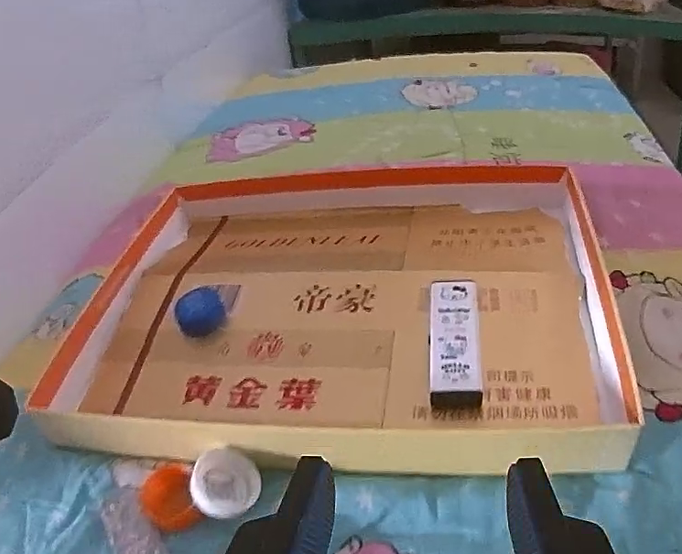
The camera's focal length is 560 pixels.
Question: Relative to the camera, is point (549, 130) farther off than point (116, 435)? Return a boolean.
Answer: True

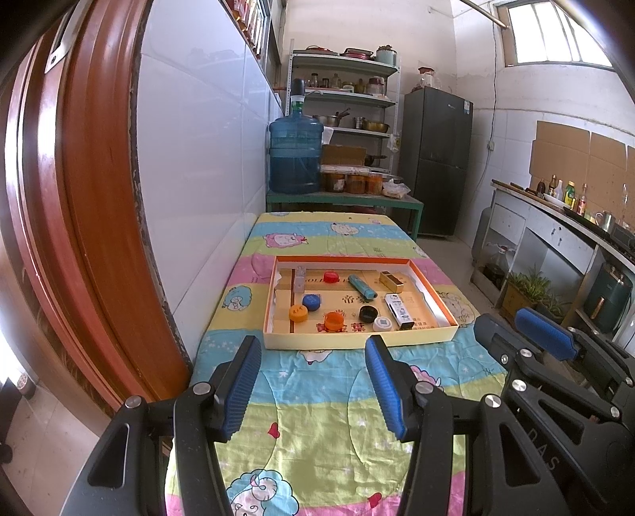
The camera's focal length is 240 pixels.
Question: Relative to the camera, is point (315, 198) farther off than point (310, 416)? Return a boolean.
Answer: True

